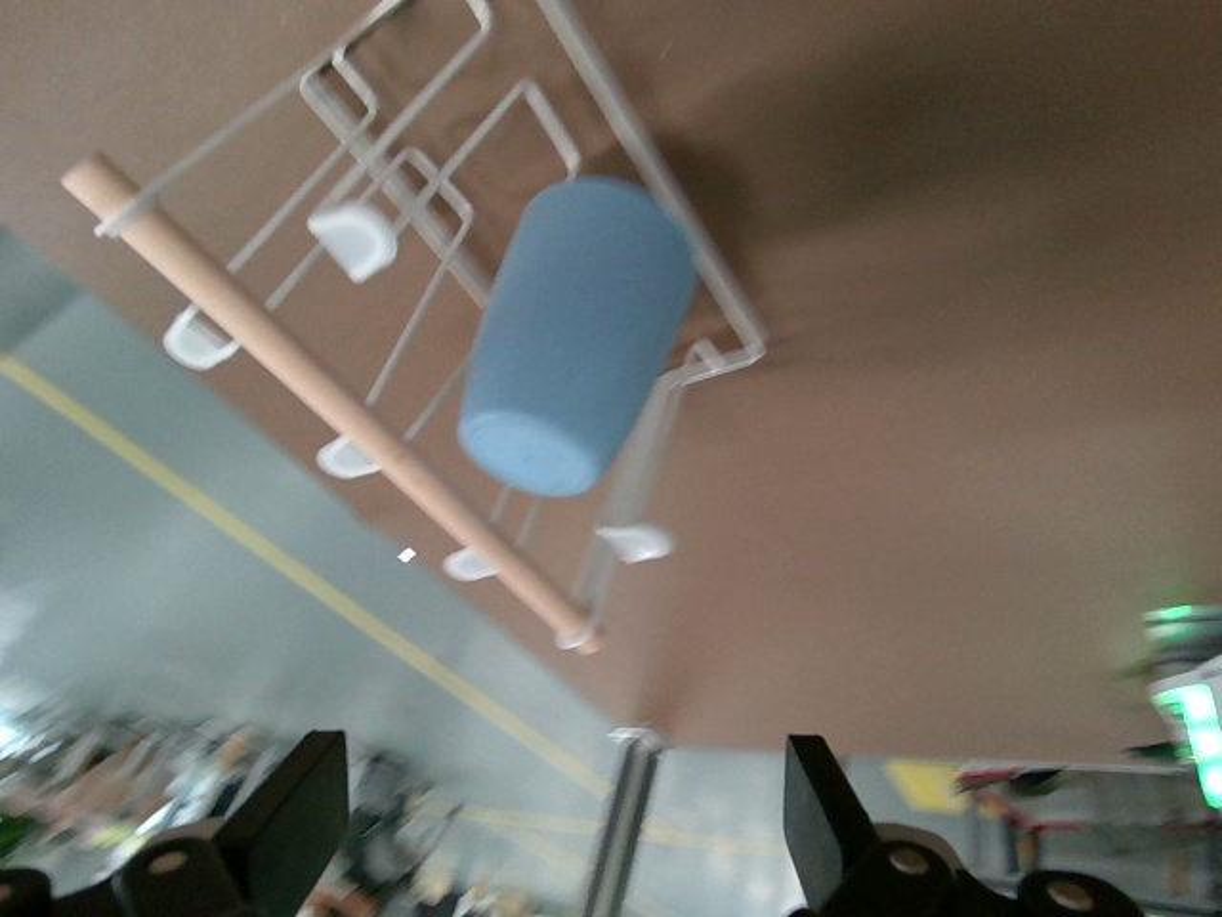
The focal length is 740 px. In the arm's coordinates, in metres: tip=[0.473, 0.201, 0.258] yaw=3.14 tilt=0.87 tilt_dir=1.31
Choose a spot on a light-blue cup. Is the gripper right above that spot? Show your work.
Light-blue cup: pixel (596, 277)
Going straight down, the gripper lands at: (754, 147)
Offset right in the picture ≈ -0.046 m
Offset up in the picture ≈ -0.015 m
Picture right, in the arm's axes = (cos(yaw), sin(yaw)) = (cos(3.14), sin(3.14)) = (-1.000, 0.002)
Picture up, in the arm's axes = (-sin(yaw), cos(yaw)) = (-0.002, -1.000)
Move = offset right × picture right + offset up × picture up = -0.046 × (-1.000, 0.002) + (-0.015) × (-0.002, -1.000) = (0.046, 0.015) m
Goal = tip + move = (0.473, 0.201) + (0.046, 0.015) = (0.519, 0.216) m
Length of the move = √(0.046² + 0.015²) = 0.048 m
Lined up (within 0.02 m)? 0.048 ≥ 0.02, so no
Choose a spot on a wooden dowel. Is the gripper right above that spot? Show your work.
Wooden dowel: pixel (96, 180)
Going straight down, the gripper lands at: (754, 147)
Offset right in the picture ≈ -0.158 m
Offset up in the picture ≈ 0.061 m (measured parallel to the ground, though from here the point appears below the landing spot)
Picture right, in the arm's axes = (cos(yaw), sin(yaw)) = (cos(3.14), sin(3.14)) = (-1.000, 0.002)
Picture up, in the arm's axes = (-sin(yaw), cos(yaw)) = (-0.002, -1.000)
Move = offset right × picture right + offset up × picture up = -0.158 × (-1.000, 0.002) + 0.061 × (-0.002, -1.000) = (0.158, -0.061) m
Goal = tip + move = (0.473, 0.201) + (0.158, -0.061) = (0.631, 0.140) m
Length of the move = √(0.158² + (-0.061)²) = 0.169 m
Lined up (within 0.02 m)? 0.169 ≥ 0.02, so no
